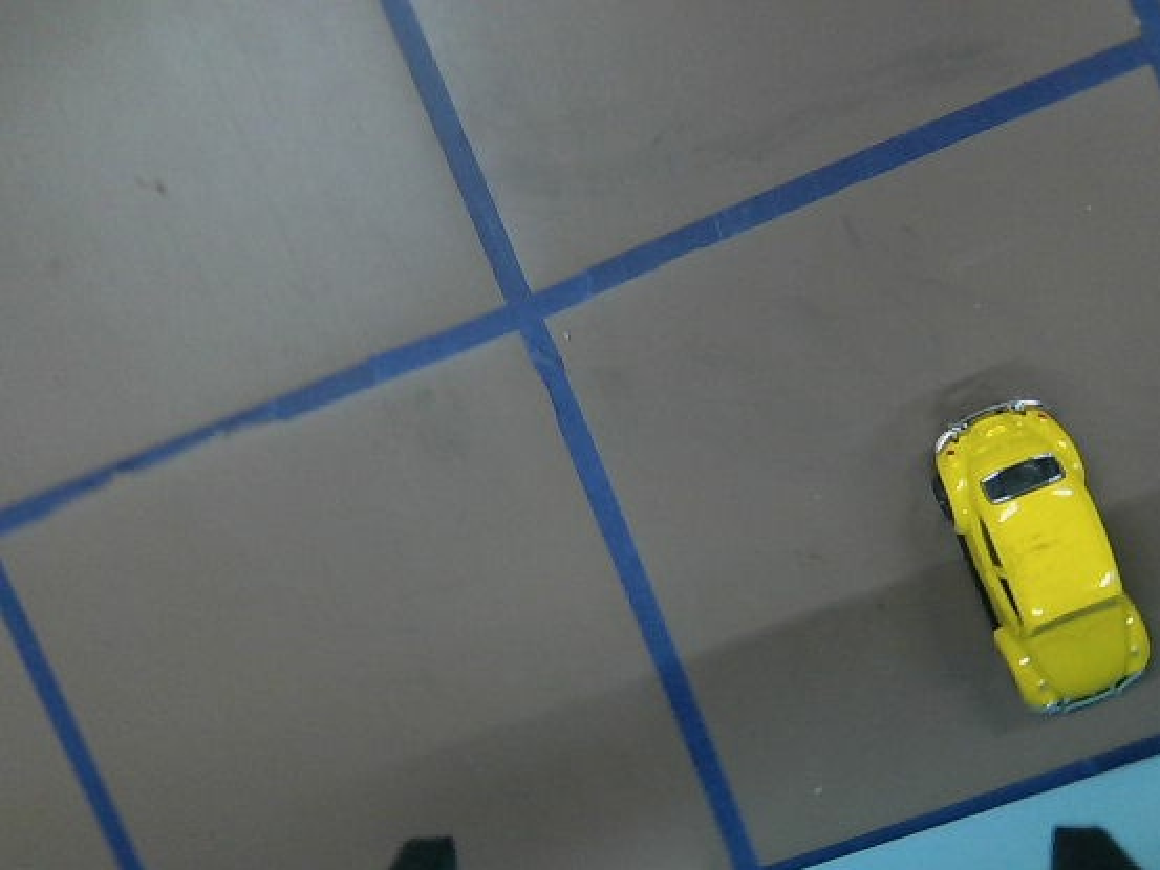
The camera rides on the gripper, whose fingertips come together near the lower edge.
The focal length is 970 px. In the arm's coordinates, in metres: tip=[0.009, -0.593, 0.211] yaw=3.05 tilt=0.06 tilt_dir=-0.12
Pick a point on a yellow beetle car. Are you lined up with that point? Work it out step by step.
Yellow beetle car: at (1010, 476)
Where the gripper would land: (741, 605)
Offset right in the image ≈ 0.092 m
Offset up in the image ≈ 0.049 m
Image right, in the arm's axes = (cos(yaw), sin(yaw)) = (cos(3.05), sin(3.05)) = (-0.996, 0.091)
Image up, in the arm's axes = (-sin(yaw), cos(yaw)) = (-0.091, -0.996)
Move = offset right × image right + offset up × image up = 0.092 × (-0.996, 0.091) + 0.049 × (-0.091, -0.996) = (-0.096, -0.040) m
Goal = tip + move = (0.009, -0.593) + (-0.096, -0.040) = (-0.087, -0.633) m
Length of the move = √((-0.096)² + (-0.040)²) = 0.104 m
Lined up (within 0.02 m)? 0.104 ≥ 0.02, so no
